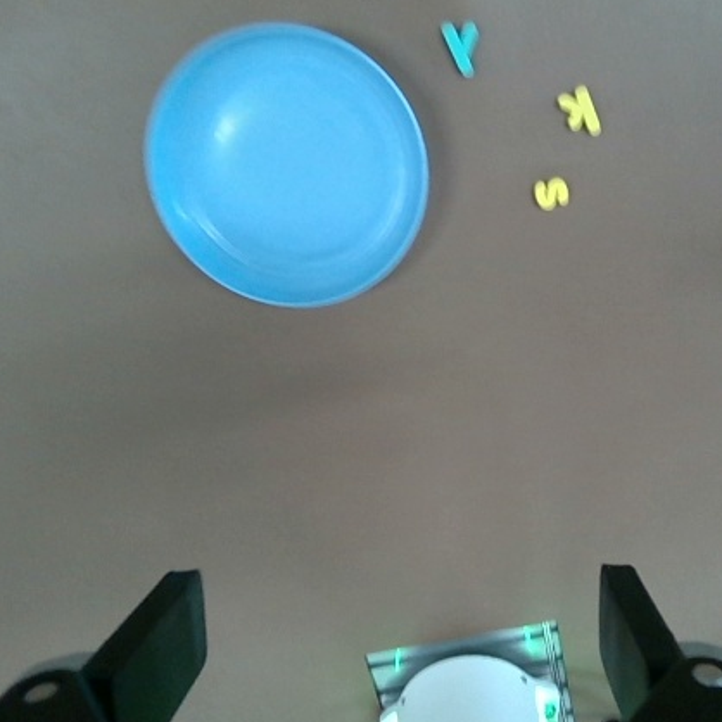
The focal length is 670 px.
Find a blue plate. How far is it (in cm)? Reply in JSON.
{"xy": [287, 151], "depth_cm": 48.8}
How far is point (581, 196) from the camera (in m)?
0.51
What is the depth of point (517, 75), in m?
0.48
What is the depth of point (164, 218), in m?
0.48
